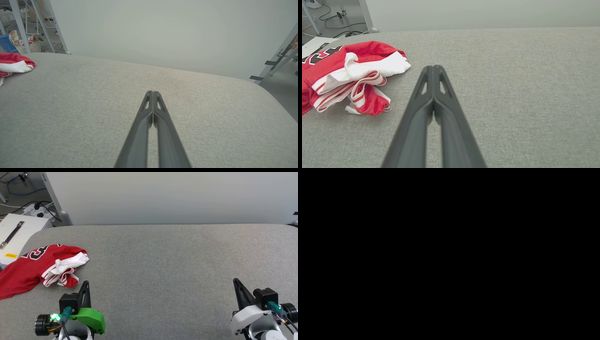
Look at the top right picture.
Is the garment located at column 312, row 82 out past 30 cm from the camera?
no
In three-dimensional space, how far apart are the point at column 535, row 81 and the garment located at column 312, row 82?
32.9 cm
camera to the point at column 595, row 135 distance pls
24.4 cm
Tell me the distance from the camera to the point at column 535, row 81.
30.3 cm
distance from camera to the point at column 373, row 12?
64.2 cm
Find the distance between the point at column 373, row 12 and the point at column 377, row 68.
50.5 cm
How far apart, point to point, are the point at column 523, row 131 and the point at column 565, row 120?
6.0 cm
